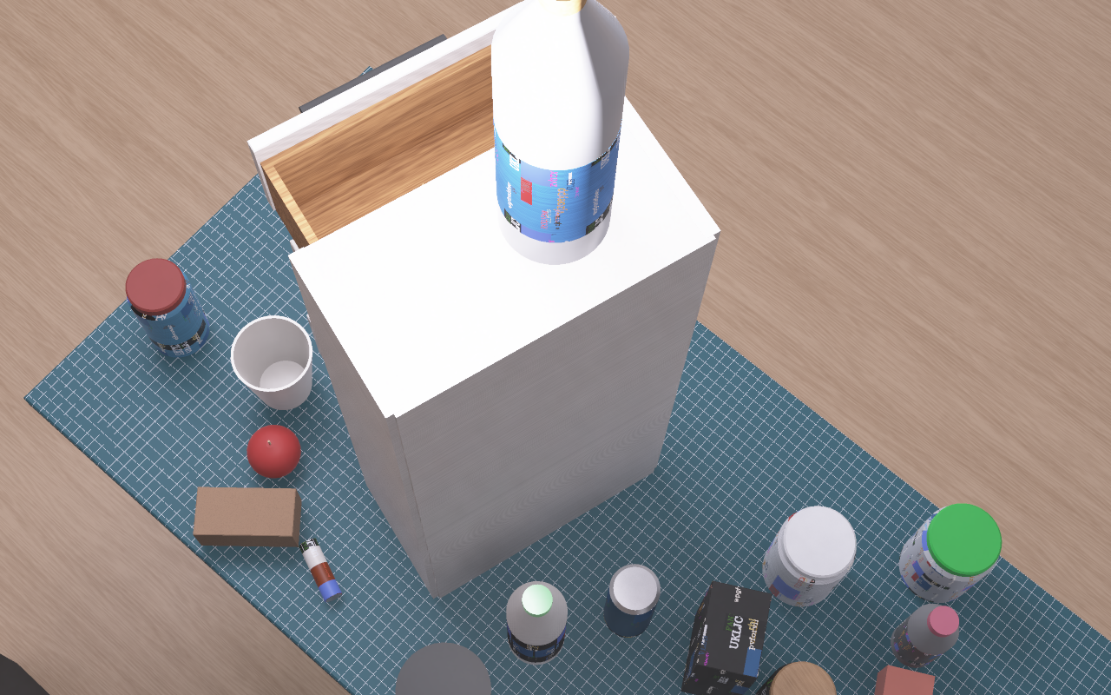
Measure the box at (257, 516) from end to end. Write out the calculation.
Actual span ≈ 11.5 cm
Edges: (195, 516), (300, 517)
Apparent span = √((300 - 195)² + (517 - 516)²) = 105 px
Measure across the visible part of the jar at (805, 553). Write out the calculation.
Actual span ≈ 7.9 cm
Edges: (777, 534), (842, 578)
Apparent span = √((842 - 777)² + (578 - 534)²) = 78 px
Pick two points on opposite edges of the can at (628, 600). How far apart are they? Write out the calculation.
Actual span ≈ 5.1 cm
Edges: (607, 595), (655, 607)
Apparent span = √((655 - 607)² + (607 - 595)²) = 49 px
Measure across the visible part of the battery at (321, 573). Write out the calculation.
Actual span ≈ 7.3 cm
Edges: (306, 540), (334, 599)
Apparent span = √((334 - 306)² + (599 - 540)²) = 65 px
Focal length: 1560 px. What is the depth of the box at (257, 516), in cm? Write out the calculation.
Distance from the camera = focal length × actual span / apparent span = 1560 × 11.5 / 105 = 170.9 cm
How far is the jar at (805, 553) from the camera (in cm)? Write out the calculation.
Distance from the camera = focal length × actual span / apparent span = 1560 × 7.9 / 78 = 158.0 cm
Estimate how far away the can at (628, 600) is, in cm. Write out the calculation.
Distance from the camera = focal length × actual span / apparent span = 1560 × 5.1 / 49 = 162.4 cm
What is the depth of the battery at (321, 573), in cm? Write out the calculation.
Distance from the camera = focal length × actual span / apparent span = 1560 × 7.3 / 65 = 175.2 cm
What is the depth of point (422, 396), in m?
1.150
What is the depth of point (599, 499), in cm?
175.0
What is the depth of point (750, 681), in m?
1.558
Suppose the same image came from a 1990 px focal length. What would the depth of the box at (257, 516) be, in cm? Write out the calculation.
Distance from the camera = focal length × actual span / apparent span = 1990 × 11.5 / 105 = 218.0 cm
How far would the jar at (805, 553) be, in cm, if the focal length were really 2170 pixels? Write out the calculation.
Distance from the camera = focal length × actual span / apparent span = 2170 × 7.9 / 78 = 219.8 cm
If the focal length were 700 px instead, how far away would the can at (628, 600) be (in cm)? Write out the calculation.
Distance from the camera = focal length × actual span / apparent span = 700 × 5.1 / 49 = 72.9 cm
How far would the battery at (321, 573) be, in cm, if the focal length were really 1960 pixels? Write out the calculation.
Distance from the camera = focal length × actual span / apparent span = 1960 × 7.3 / 65 = 220.1 cm
